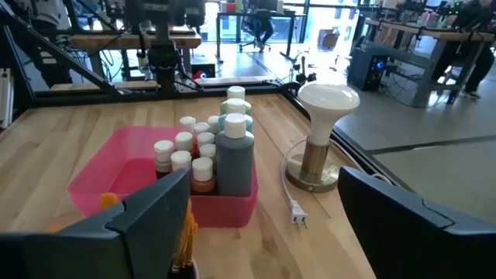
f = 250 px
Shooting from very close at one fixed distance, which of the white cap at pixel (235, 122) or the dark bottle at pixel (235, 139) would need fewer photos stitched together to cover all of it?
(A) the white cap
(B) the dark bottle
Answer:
A
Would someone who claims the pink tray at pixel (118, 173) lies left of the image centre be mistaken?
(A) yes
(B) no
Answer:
B
